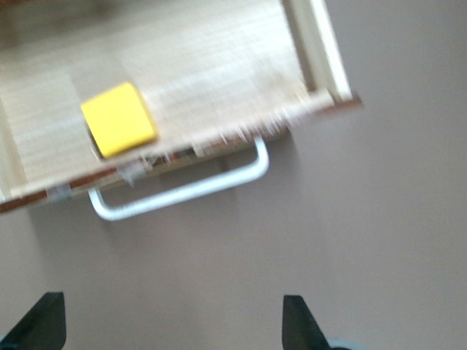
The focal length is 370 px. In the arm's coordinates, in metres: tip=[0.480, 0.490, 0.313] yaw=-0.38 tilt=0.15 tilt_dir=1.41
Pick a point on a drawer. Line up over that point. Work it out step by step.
Drawer: pixel (215, 26)
Where the gripper would land: (199, 222)
Gap right in the image ≈ 0.022 m
Gap up in the image ≈ 0.206 m
Image right, in the arm's axes = (cos(yaw), sin(yaw)) = (cos(-0.38), sin(-0.38)) = (0.929, -0.371)
Image up, in the arm's axes = (-sin(yaw), cos(yaw)) = (0.371, 0.929)
Move = gap right * image right + gap up * image up = 0.022 * (0.929, -0.371) + 0.206 * (0.371, 0.929) = (0.097, 0.183) m
New position = tip + move = (0.480, 0.490) + (0.097, 0.183) = (0.577, 0.673) m
Length of the move = sqrt(0.097^2 + 0.183^2) = 0.207 m
Lined up to begin with (within 0.02 m)? 0.207 >= 0.02, so no
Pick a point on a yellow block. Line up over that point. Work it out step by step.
Yellow block: pixel (117, 115)
Where the gripper would land: (199, 222)
Gap right in the image ≈ -0.064 m
Gap up in the image ≈ 0.111 m
Image right, in the arm's axes = (cos(yaw), sin(yaw)) = (cos(-0.38), sin(-0.38)) = (0.929, -0.371)
Image up, in the arm's axes = (-sin(yaw), cos(yaw)) = (0.371, 0.929)
Move = gap right * image right + gap up * image up = -0.064 * (0.929, -0.371) + 0.111 * (0.371, 0.929) = (-0.018, 0.127) m
New position = tip + move = (0.480, 0.490) + (-0.018, 0.127) = (0.462, 0.617) m
Length of the move = sqrt((-0.018)^2 + 0.127^2) = 0.128 m
Lined up to begin with (within 0.02 m)? 0.128 >= 0.02, so no
